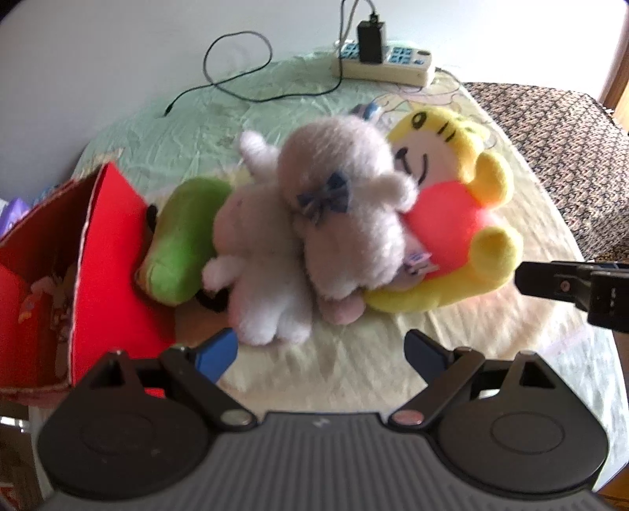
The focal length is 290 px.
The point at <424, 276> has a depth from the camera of 189 millimetres.
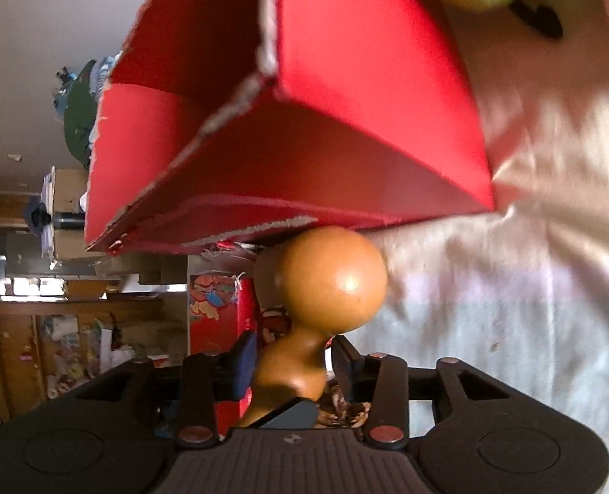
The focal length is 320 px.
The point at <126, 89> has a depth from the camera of 283 millimetres.
